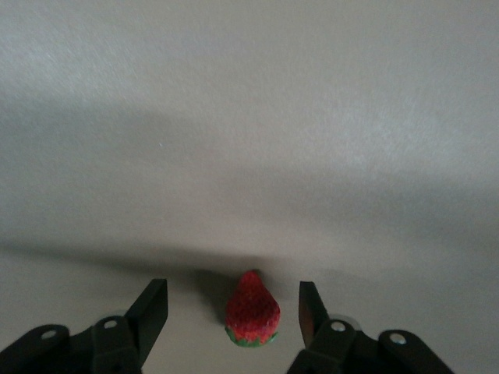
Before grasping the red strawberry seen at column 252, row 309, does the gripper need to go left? no
